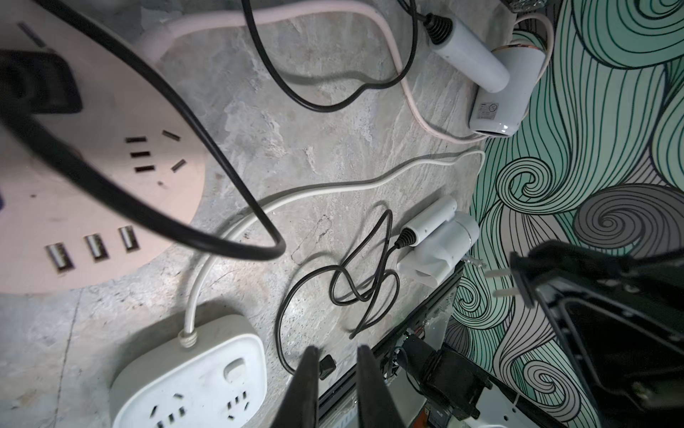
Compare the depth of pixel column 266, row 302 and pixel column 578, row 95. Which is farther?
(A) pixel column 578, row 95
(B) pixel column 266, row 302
A
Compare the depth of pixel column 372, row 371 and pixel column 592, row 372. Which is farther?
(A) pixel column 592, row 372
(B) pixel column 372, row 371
A
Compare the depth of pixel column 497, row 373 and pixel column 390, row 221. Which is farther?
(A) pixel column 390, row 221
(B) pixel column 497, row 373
B
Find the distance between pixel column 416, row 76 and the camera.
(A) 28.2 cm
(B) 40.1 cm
A
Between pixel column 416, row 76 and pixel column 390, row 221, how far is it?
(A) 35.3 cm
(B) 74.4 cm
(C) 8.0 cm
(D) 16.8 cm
D
